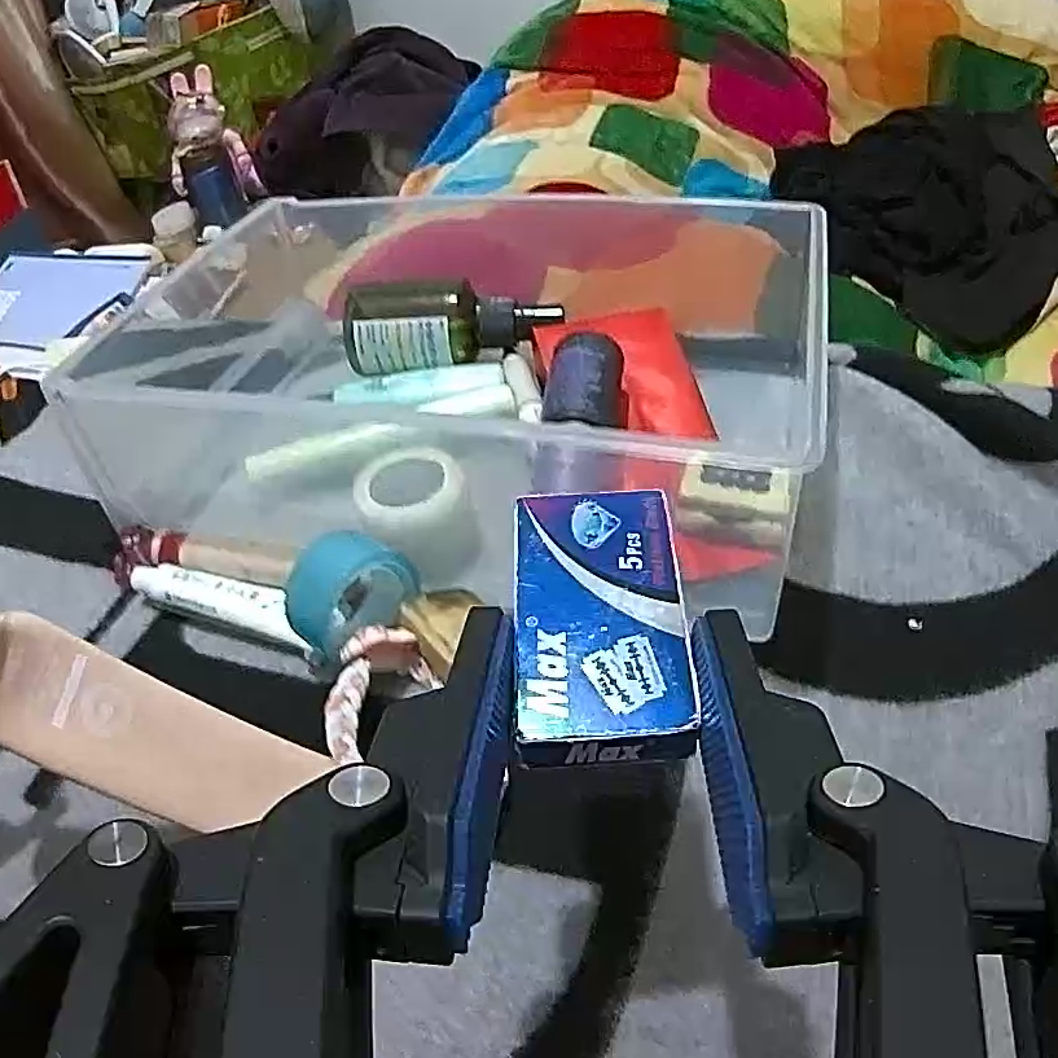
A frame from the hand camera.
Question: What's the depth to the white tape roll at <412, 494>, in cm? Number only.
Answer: 21.9

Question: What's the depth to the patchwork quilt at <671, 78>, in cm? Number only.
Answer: 78.8

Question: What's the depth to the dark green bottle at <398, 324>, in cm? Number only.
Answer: 32.3

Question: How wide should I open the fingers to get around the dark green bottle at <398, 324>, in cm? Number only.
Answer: 3.4

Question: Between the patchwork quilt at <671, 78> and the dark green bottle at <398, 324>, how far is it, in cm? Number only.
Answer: 59.6

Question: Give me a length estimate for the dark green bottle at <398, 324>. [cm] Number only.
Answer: 9.4

